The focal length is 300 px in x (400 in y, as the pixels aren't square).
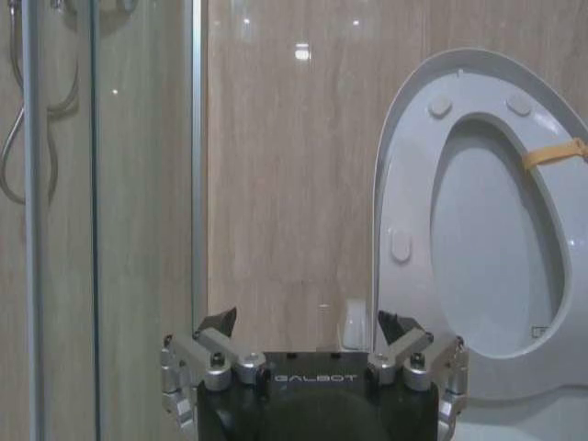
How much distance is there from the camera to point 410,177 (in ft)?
1.59

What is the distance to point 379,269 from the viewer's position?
0.44 m

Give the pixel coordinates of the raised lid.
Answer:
(429, 79)
